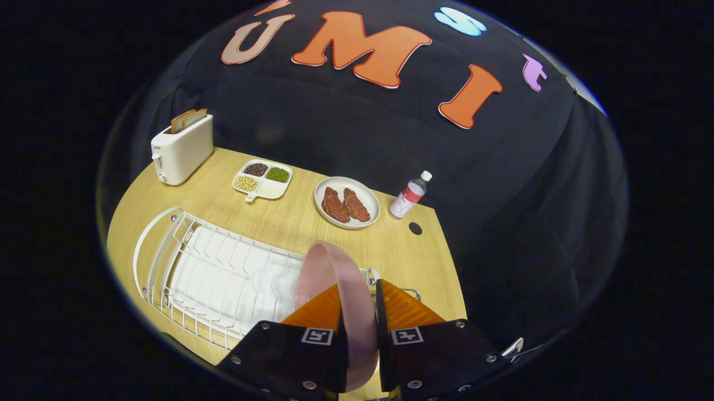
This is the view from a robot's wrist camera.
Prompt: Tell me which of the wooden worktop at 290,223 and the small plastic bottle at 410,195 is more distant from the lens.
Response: small plastic bottle

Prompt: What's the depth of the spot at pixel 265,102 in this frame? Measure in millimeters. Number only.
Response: 418

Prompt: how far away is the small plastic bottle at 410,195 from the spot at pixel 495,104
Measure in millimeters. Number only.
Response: 479

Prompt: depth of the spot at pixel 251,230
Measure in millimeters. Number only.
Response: 340

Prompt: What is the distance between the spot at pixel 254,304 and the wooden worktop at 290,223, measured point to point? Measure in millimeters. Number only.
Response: 227

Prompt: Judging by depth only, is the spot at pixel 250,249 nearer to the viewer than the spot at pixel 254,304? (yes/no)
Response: no

